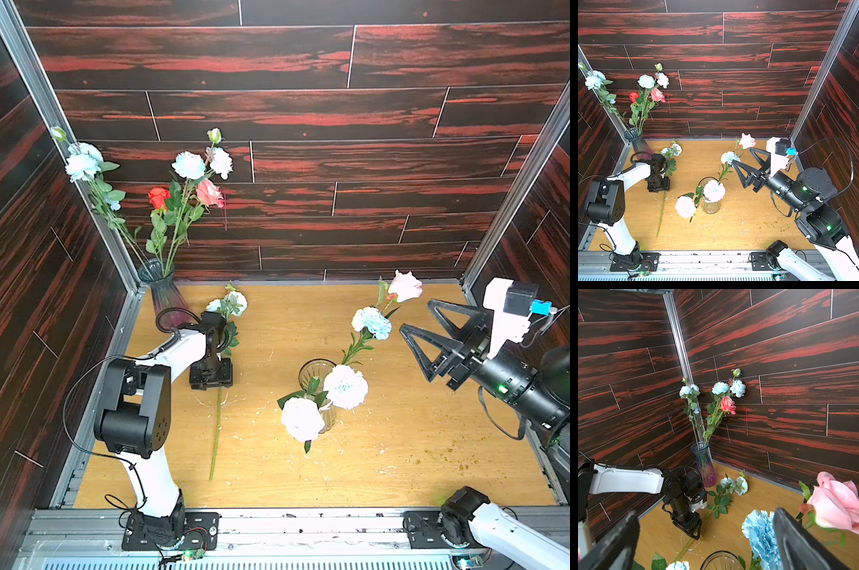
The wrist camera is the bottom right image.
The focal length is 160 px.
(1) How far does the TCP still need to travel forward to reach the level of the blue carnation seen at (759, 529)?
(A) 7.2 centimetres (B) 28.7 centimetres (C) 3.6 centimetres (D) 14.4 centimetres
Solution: (A) 7.2 centimetres
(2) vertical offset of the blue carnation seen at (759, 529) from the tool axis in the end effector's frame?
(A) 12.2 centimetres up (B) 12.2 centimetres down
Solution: (B) 12.2 centimetres down
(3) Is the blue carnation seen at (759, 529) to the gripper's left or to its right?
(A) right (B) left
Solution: (A) right
